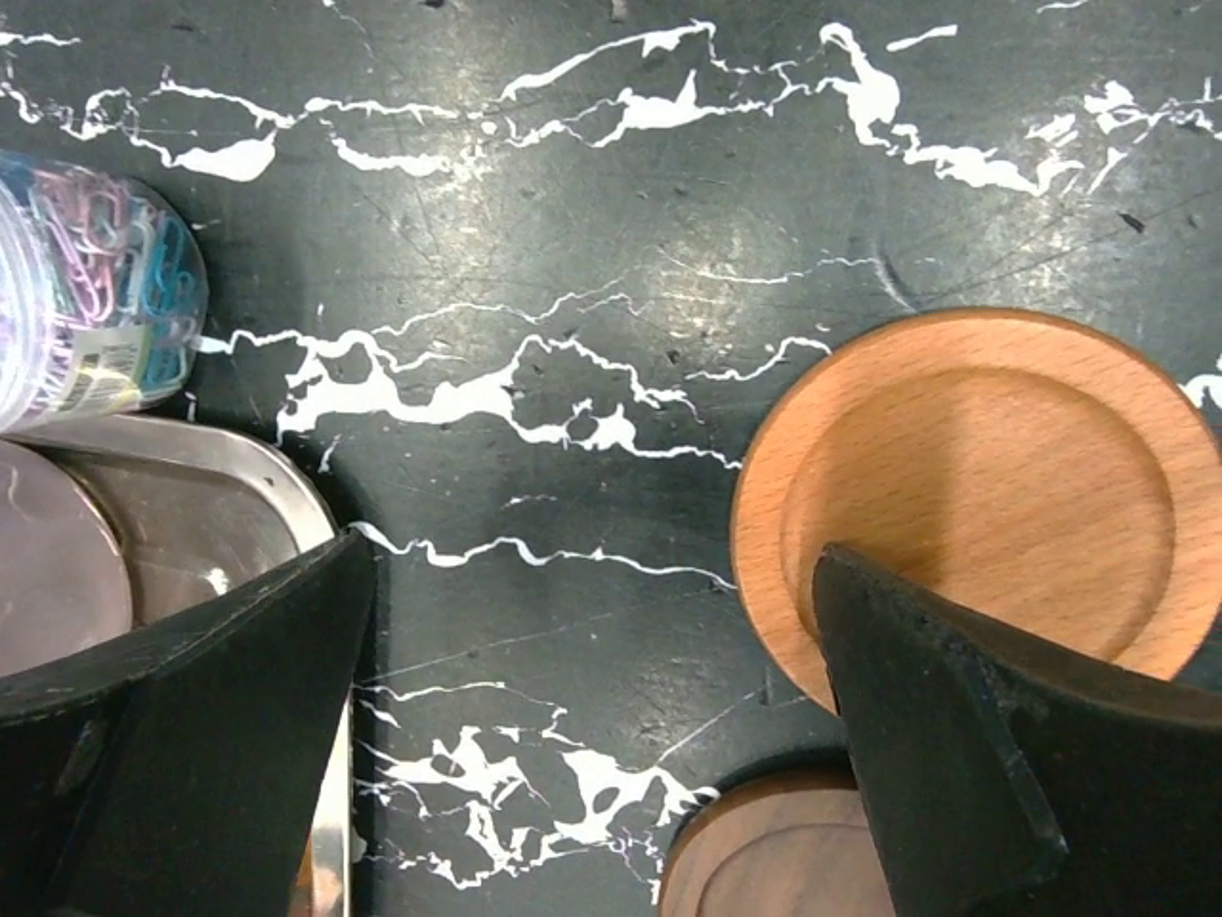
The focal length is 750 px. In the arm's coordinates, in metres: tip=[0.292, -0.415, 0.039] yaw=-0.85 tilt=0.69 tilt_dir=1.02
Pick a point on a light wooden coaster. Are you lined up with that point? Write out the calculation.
Light wooden coaster: pixel (1003, 453)
Where the gripper would land if lowered straight down: (612, 528)
Offset right in the image ≈ 0.077 m
Offset up in the image ≈ 0.022 m
Image right, in the arm's axes = (cos(yaw), sin(yaw)) = (cos(-0.85), sin(-0.85)) = (0.660, -0.751)
Image up, in the arm's axes = (-sin(yaw), cos(yaw)) = (0.751, 0.660)
Move = offset right × image right + offset up × image up = 0.077 × (0.660, -0.751) + 0.022 × (0.751, 0.660) = (0.067, -0.043) m
Target = tip + move = (0.292, -0.415) + (0.067, -0.043) = (0.359, -0.458) m
Length of the move = √(0.067² + (-0.043)²) = 0.080 m
Lined up (within 0.02 m)? 0.080 ≥ 0.02, so no
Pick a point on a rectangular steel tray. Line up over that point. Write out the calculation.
Rectangular steel tray: pixel (205, 507)
Where the gripper would land if lowered straight down: (612, 528)
Offset right in the image ≈ -0.110 m
Offset up in the image ≈ -0.003 m
Image right, in the arm's axes = (cos(yaw), sin(yaw)) = (cos(-0.85), sin(-0.85)) = (0.660, -0.751)
Image up, in the arm's axes = (-sin(yaw), cos(yaw)) = (0.751, 0.660)
Move = offset right × image right + offset up × image up = -0.110 × (0.660, -0.751) + (-0.003) × (0.751, 0.660) = (-0.075, 0.081) m
Target = tip + move = (0.292, -0.415) + (-0.075, 0.081) = (0.217, -0.334) m
Length of the move = √((-0.075)² + 0.081²) = 0.110 m
Lined up to begin with (within 0.02 m)? 0.110 ≥ 0.02, so no
